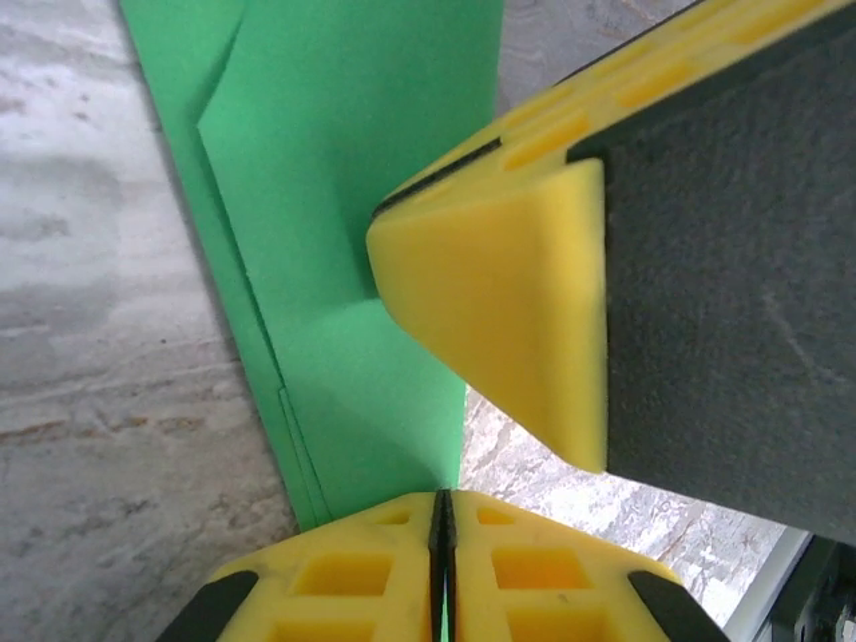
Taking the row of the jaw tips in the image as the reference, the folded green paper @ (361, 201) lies above it.
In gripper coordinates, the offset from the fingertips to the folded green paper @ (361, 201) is 0.012 metres to the left, 0.055 metres up and 0.007 metres forward.
